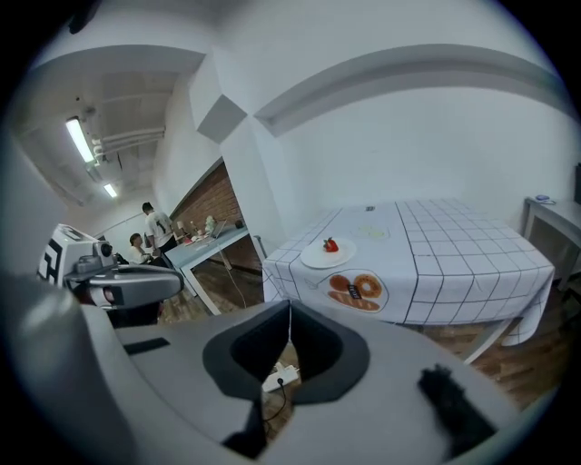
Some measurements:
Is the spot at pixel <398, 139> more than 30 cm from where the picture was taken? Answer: Yes.
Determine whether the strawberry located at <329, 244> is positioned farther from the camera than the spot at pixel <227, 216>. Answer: No.
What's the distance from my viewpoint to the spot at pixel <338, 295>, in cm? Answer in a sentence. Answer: In camera coordinates, the spot at pixel <338, 295> has a depth of 31.0 cm.
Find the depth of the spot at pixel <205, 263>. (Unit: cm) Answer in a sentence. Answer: The distance from the camera to the spot at pixel <205, 263> is 242.4 cm.
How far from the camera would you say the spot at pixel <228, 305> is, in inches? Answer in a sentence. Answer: The range from the camera to the spot at pixel <228, 305> is 46.6 in.
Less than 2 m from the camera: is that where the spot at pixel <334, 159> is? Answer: Yes.
